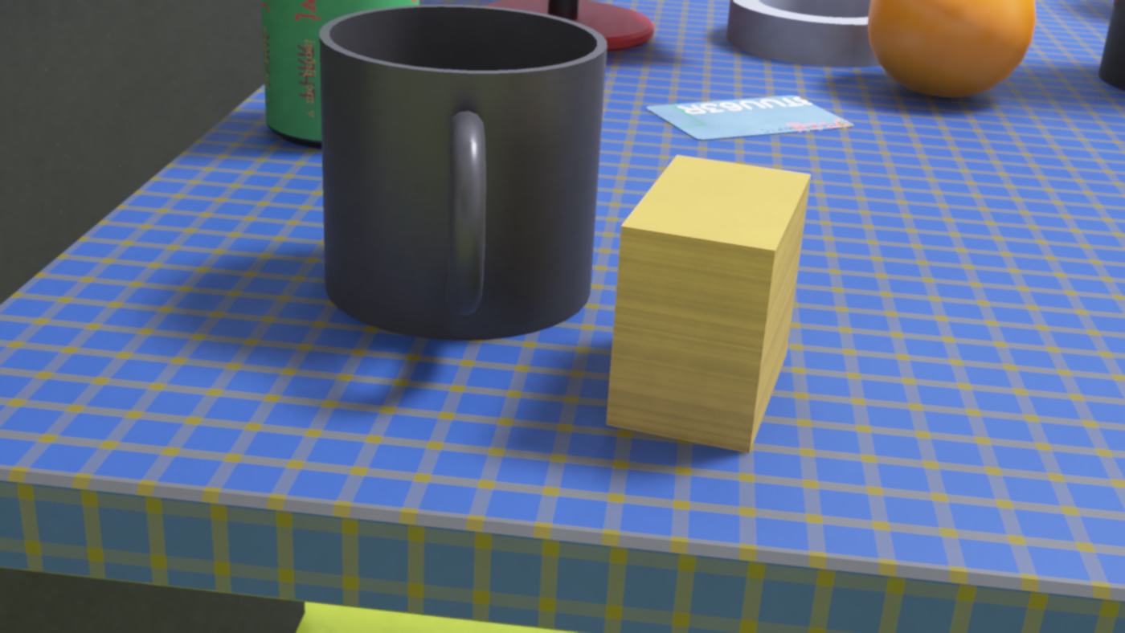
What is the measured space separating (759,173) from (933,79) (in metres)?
0.323

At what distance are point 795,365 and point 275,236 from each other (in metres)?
0.192

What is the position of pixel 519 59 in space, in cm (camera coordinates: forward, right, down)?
(46.4, -1.5, -8.7)

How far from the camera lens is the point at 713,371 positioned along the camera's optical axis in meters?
0.358

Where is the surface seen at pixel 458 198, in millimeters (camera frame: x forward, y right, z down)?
(363, -28, -31)

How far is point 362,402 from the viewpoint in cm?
37.9

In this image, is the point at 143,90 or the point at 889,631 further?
the point at 143,90

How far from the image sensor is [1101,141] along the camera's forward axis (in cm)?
64.9

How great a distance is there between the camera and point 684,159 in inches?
15.85

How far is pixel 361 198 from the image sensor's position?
40.8 cm

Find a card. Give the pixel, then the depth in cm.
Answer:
(747, 117), 65.2 cm

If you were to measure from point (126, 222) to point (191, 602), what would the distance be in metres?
0.597

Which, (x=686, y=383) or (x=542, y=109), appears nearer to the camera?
(x=686, y=383)

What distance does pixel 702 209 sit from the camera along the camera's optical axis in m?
0.365

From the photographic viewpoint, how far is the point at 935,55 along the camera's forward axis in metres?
0.670

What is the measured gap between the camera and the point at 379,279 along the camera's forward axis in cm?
41.5

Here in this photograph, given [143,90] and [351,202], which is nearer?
[351,202]

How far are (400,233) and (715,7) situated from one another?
0.528 m
